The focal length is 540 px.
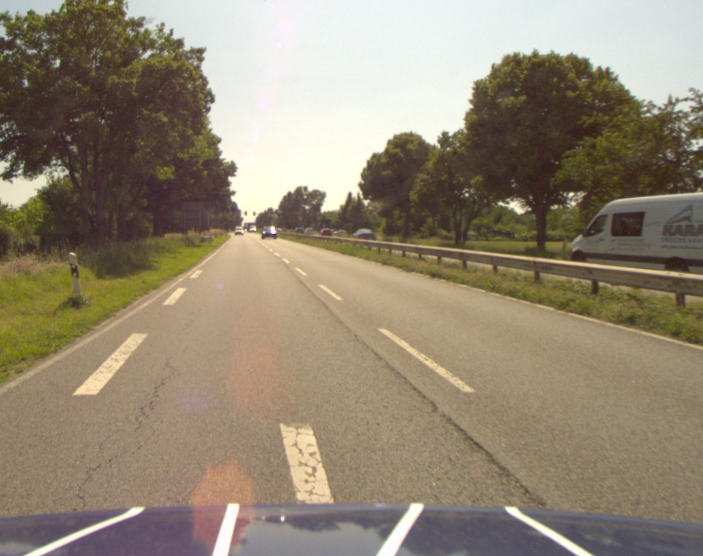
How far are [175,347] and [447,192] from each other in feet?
159

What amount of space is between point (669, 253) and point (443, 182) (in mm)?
34101

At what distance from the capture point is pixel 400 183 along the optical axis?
76.3 meters

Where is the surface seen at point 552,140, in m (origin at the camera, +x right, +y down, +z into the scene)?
(11.72, -8.55, 36.22)

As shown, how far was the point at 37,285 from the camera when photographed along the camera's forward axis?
11.6 m

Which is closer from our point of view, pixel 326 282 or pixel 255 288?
pixel 255 288

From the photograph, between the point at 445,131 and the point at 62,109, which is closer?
the point at 62,109

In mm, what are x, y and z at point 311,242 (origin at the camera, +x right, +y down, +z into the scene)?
(-3628, -2890, 44491)

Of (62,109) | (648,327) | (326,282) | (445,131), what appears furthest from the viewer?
(445,131)

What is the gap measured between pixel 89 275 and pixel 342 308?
27.0 feet

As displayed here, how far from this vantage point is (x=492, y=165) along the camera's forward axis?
122 feet

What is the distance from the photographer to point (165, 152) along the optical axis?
28876mm

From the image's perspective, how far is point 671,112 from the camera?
85.5 ft

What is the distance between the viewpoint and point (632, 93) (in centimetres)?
3705

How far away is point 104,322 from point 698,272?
50.4 feet

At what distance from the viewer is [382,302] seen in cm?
1192

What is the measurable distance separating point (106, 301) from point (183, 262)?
1237cm

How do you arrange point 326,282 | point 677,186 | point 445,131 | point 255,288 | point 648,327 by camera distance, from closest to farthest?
point 648,327, point 255,288, point 326,282, point 677,186, point 445,131

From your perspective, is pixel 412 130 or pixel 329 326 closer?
pixel 329 326

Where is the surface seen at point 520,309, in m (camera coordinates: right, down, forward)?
(3.02, 0.55, 11.36)

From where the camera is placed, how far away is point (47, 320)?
8884 millimetres

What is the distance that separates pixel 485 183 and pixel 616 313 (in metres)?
34.6

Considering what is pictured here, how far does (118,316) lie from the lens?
379 inches
